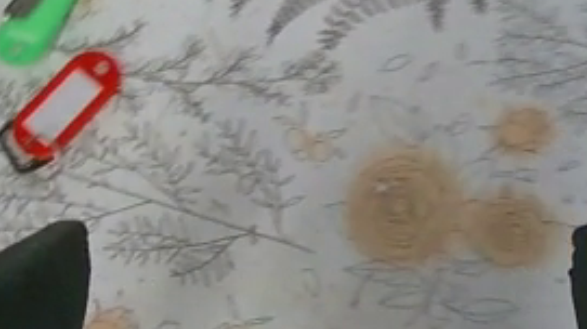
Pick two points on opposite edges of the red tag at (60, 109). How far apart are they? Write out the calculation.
Physical size ≈ 2.2 cm
Endpoints: (41, 90), (81, 130)
Size in the image = √((81 − 41)² + (130 − 90)²) = 57 px
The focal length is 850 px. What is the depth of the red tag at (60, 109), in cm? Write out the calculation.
Depth = focal length × physical size ÷ size in the image = 850 × 2.2 ÷ 57 = 32.8 cm
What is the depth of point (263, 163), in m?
0.32
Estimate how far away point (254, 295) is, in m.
0.31
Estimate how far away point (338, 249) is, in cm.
31.5
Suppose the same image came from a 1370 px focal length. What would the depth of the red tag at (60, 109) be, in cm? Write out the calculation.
Depth = focal length × physical size ÷ size in the image = 1370 × 2.2 ÷ 57 = 52.9 cm
